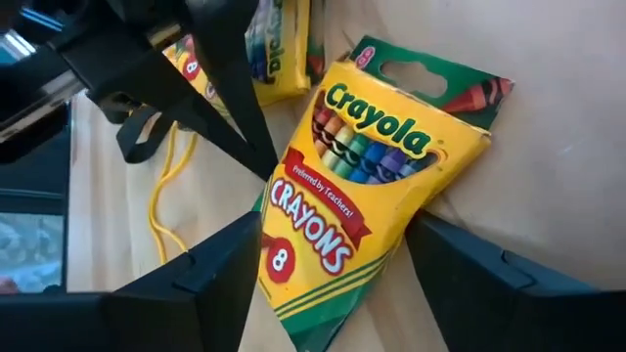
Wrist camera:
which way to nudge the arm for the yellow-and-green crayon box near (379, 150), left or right I'd say right.
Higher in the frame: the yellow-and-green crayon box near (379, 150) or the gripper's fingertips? In the frame, the yellow-and-green crayon box near (379, 150) appears higher than the gripper's fingertips.
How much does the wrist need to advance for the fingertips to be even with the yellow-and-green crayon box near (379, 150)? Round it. Roughly 1 cm.
